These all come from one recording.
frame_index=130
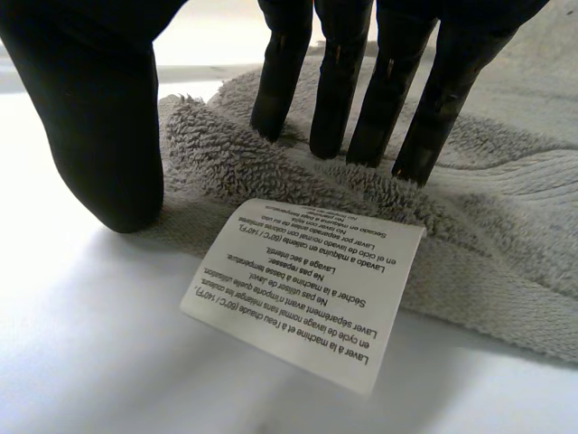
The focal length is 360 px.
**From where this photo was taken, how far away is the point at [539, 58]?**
61.1 centimetres

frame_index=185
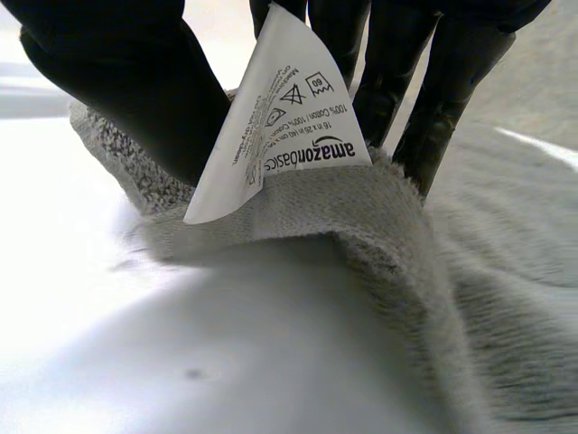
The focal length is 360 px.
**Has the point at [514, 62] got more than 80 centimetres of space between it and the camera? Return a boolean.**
false

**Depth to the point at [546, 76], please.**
57.1 centimetres

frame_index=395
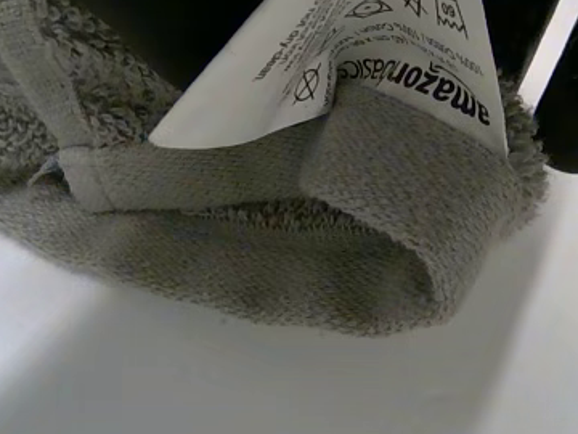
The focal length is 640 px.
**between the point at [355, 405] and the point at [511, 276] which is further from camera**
the point at [511, 276]

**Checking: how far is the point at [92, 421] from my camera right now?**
11.5 centimetres

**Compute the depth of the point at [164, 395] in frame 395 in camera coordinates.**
12.0 centimetres

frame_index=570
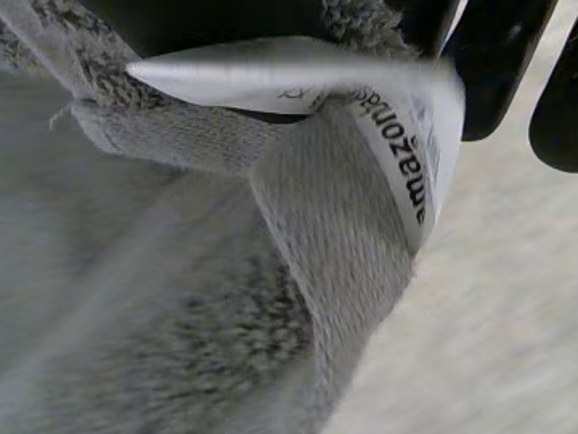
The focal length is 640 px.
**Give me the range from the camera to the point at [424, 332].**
57.6 centimetres

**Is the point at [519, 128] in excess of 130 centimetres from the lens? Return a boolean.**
false

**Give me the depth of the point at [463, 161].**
57.4 centimetres

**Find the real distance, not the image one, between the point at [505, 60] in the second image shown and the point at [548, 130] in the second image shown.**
14.3 centimetres

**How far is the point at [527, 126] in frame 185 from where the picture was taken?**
60.4 centimetres

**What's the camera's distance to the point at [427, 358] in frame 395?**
14.1 centimetres

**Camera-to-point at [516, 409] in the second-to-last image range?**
14.0 centimetres

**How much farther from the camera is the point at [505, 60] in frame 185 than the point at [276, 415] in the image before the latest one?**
48.8 centimetres

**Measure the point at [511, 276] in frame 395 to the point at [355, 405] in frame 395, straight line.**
6.0 centimetres

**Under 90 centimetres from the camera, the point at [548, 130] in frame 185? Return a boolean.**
true

